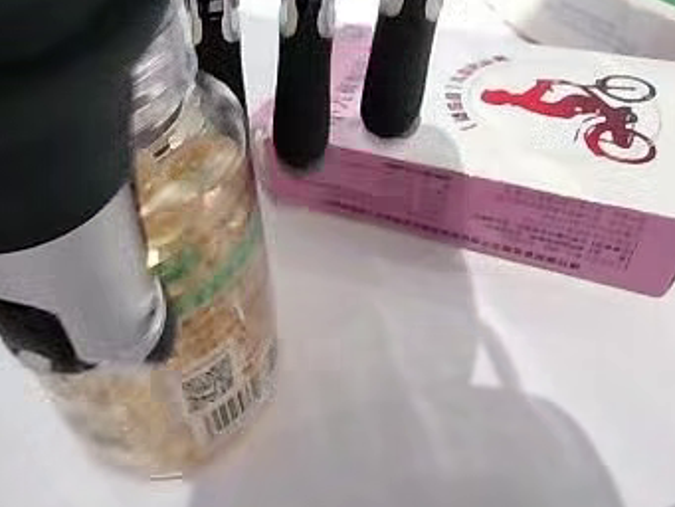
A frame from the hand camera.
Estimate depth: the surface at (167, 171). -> About 9.5 cm.
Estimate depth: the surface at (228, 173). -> About 10.2 cm.
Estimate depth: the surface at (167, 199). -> About 9.5 cm.
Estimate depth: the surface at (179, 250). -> About 9.8 cm.
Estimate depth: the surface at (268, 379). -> About 13.4 cm.
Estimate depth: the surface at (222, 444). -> About 12.8 cm.
